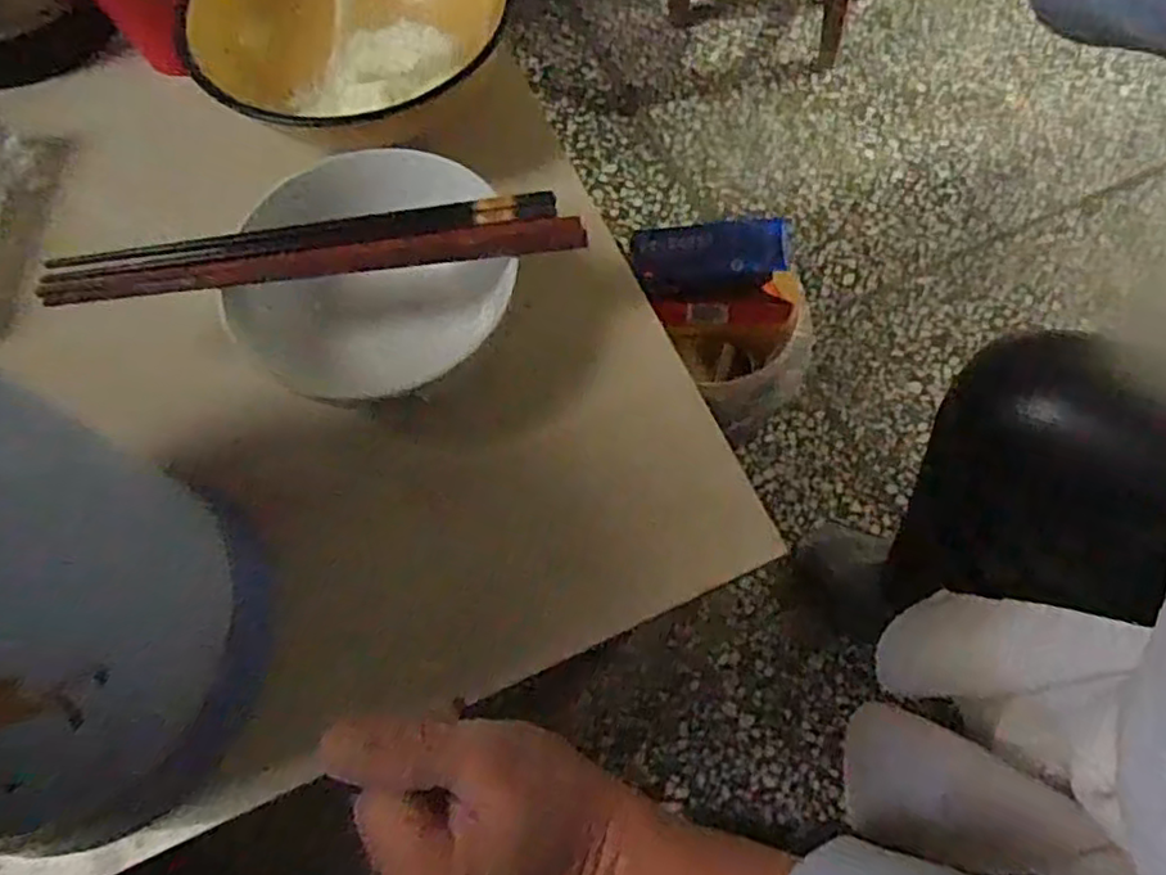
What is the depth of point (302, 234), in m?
0.363
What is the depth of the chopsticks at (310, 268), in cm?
36.5
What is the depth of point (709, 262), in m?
0.729
